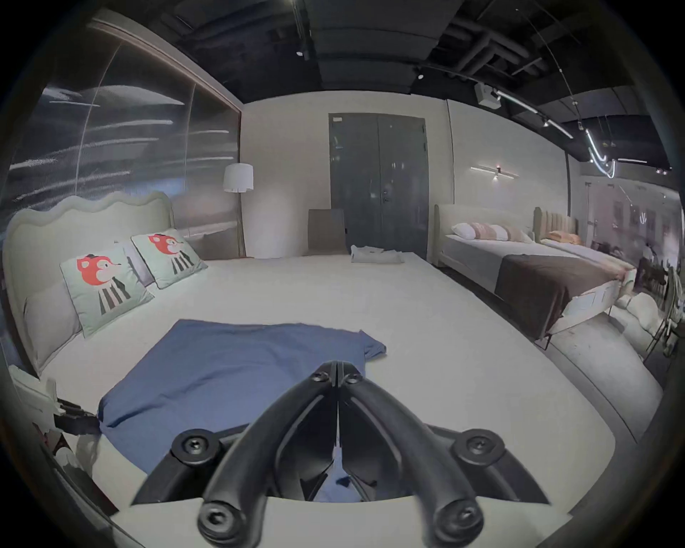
From this vantage point, how far off is the spot at [466, 263]? Tell me briefly.

It's 205.4 cm away.

How far is the spot at [434, 368] from me, looking through this camera? Tell me briefly.

Approximately 35.7 cm.

How far apart are the spot at [200, 181] and the spot at [396, 262] in real space, point to point? Tell me briefly.

roughly 220.9 cm

